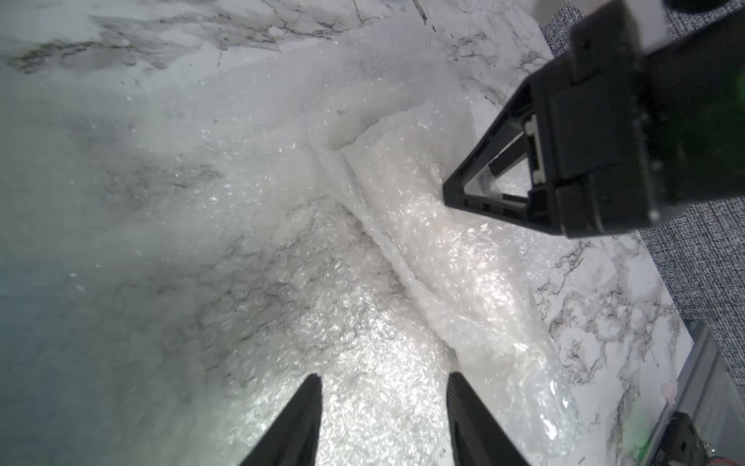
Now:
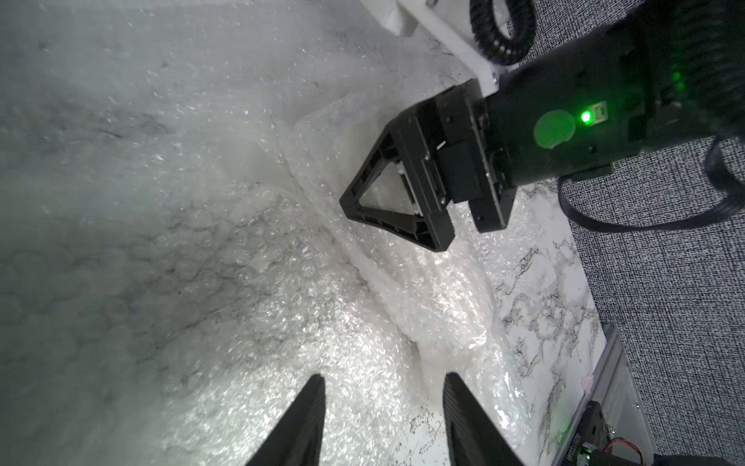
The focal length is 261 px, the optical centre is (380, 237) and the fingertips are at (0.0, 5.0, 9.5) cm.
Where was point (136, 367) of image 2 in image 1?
[206, 374]
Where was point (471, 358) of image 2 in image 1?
[513, 364]
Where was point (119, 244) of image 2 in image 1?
[188, 273]
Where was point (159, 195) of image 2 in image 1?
[215, 230]
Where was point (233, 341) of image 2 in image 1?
[281, 351]
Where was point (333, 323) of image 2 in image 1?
[368, 331]
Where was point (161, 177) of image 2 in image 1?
[216, 214]
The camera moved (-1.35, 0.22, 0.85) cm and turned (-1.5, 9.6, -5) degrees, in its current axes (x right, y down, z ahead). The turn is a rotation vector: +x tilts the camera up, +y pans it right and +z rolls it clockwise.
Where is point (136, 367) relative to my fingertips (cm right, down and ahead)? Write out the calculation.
Same point in image 1: (206, 374)
Lens distortion: small
Corrected for the turn = (206, 374) rotated by (1.5, -9.6, 5) degrees = (124, 365)
Parallax in x = 124 − 136 = -12 px
Pixels from centre = 124 − 380 = -256 px
Depth = (focal length × move right − pixels from centre × move ahead) ÷ parallax = (261 × (-1.35) − (-256) × 0.85) ÷ (-12) = (-352.35 − (-217.6)) ÷ (-12) = -134.75 ÷ (-12) = 11.2 cm
Right of the camera ≈ -10.6 cm
Down from the camera ≈ 5.2 cm
From the fingertips = (right, down, depth) − fingertips = (-10.6, 5.2, 11.2) − (0.0, 5.0, 9.5) = (-10.6, 0.2, 1.7) cm
Between the fingers? no
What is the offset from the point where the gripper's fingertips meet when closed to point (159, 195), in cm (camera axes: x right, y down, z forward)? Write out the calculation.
Same point in image 1: (215, 230)
Lens distortion: small
Corrected for the turn = (215, 230) rotated by (1.5, -9.6, 5) degrees = (147, 203)
Parallax in x = 147 − 159 = -12 px
Pixels from centre = 147 − 380 = -233 px
Depth = (focal length × move right − pixels from centre × move ahead) ÷ parallax = (261 × (-1.35) − (-233) × 0.85) ÷ (-12) = (-352.35 − (-198.05)) ÷ (-12) = -154.3 ÷ (-12) = 12.9 cm
Right of the camera ≈ -11.0 cm
Down from the camera ≈ -1.9 cm
From the fingertips = (right, down, depth) − fingertips = (-11.0, -1.9, 12.9) − (0.0, 5.0, 9.5) = (-11.0, -6.9, 3.4) cm
Between the fingers? no
